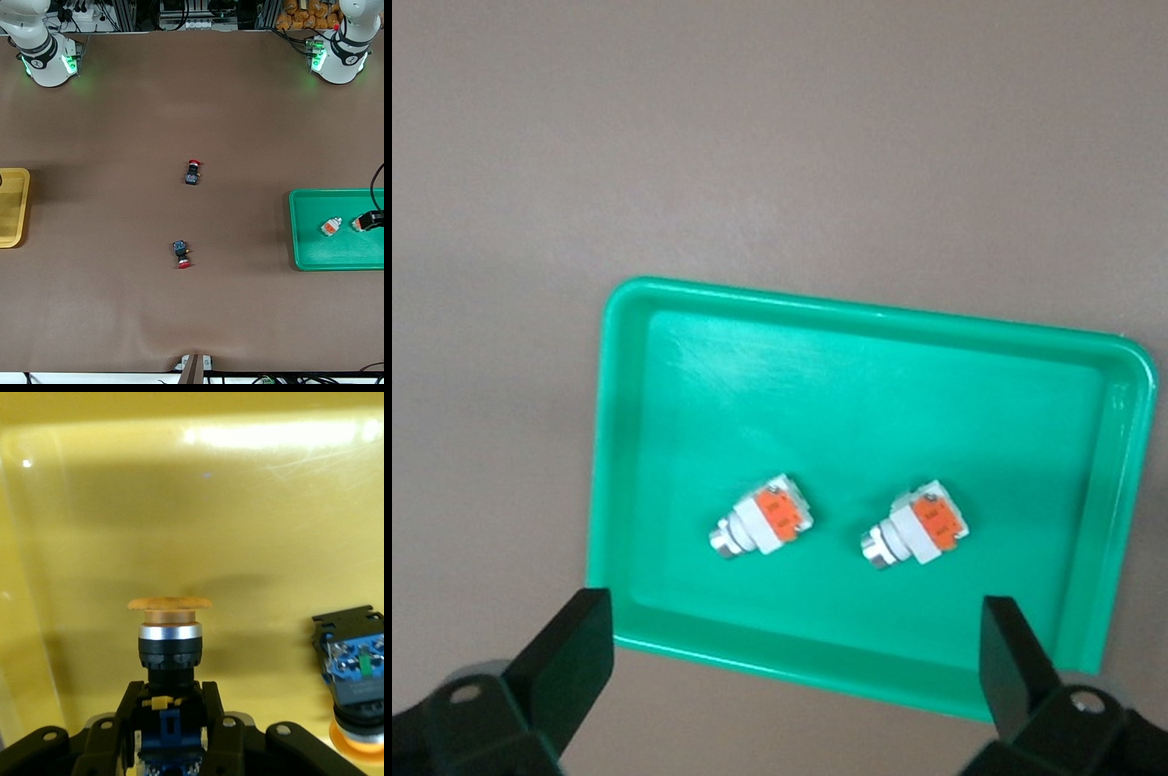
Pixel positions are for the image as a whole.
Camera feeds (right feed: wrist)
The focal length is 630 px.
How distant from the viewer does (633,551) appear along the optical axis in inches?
17.88

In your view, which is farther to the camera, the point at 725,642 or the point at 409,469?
the point at 409,469

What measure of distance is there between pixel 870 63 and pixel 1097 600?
0.353m

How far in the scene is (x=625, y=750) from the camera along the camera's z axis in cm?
47.8

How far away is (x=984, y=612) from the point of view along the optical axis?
14.1 centimetres

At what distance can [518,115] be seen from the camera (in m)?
0.430

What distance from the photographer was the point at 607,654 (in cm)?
15.5

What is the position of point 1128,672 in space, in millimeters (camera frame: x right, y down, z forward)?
(228, 186, 387)

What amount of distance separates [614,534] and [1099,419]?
0.329 meters

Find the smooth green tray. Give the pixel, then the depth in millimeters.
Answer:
(848,355), 402 millimeters

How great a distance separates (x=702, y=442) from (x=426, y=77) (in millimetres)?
305

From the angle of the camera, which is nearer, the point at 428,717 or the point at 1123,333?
the point at 428,717

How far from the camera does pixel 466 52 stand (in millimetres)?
433

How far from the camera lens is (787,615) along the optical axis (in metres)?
0.436

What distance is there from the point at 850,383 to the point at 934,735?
25.1 centimetres

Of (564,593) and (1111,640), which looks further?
(564,593)

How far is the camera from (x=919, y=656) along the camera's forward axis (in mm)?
418

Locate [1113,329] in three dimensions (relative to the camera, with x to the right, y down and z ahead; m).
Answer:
(0.202, -0.036, 0.362)
